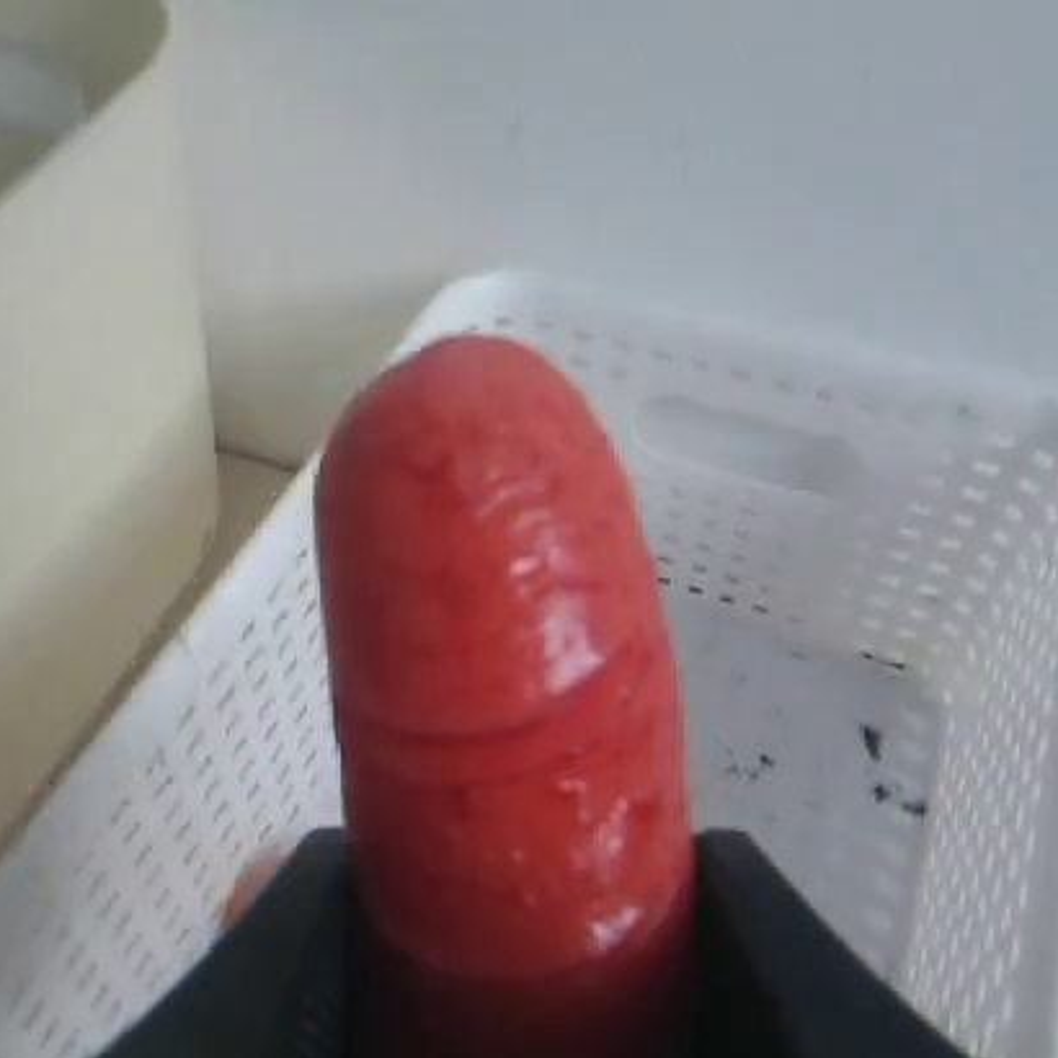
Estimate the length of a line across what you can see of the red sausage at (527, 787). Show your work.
Actual size ≈ 2.6 cm
Edge pixels: (347, 803), (684, 774)
Size in the image = √((684 - 347)² + (803 - 774)²) = 338 px
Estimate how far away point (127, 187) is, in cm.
24.2
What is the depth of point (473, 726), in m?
0.087
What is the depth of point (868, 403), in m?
0.274
